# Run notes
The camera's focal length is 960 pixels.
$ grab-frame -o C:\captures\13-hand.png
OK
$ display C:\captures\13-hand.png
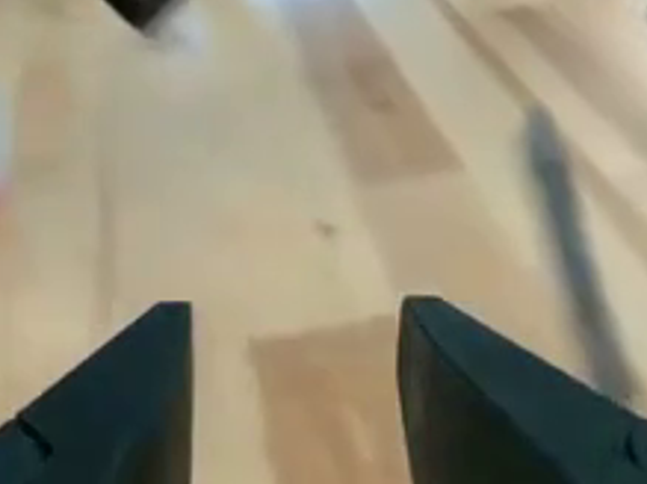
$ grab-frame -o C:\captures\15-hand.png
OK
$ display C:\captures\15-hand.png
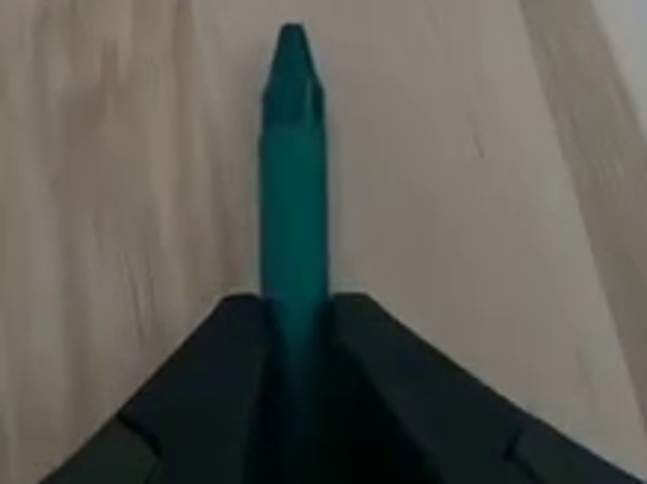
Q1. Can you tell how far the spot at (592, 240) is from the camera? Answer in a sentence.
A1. I'd say 96 mm.

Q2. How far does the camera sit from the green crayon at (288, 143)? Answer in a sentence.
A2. The depth is 89 mm.

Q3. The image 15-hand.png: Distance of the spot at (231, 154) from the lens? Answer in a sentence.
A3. Its depth is about 90 mm.

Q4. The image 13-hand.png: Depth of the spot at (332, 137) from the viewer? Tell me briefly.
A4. 391 mm.

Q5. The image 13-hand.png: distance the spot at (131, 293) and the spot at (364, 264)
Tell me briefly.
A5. Roughly 77 mm.

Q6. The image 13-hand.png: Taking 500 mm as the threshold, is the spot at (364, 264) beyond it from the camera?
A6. No

